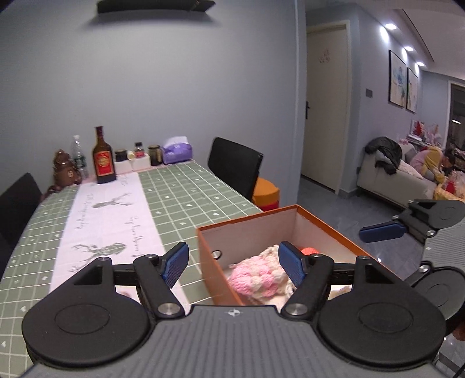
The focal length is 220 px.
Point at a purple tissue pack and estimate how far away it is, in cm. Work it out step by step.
Position in the image: (177, 151)
Edge pixels: (161, 151), (191, 147)
Span in the image = sqrt((191 - 161)^2 + (151 - 147)^2) = 30 px
Physical span ≈ 15.5 cm
Distance = focal length * physical span / span in the image = 220 * 15.5 / 30 = 113.7 cm
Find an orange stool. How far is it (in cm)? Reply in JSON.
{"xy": [266, 192], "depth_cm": 118.0}
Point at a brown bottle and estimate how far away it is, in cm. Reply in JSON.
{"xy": [103, 160], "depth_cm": 80.9}
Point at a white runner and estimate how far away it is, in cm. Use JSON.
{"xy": [107, 215], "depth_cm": 60.2}
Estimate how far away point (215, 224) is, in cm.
36.4
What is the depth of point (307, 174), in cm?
291.7
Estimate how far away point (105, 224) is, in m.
0.557
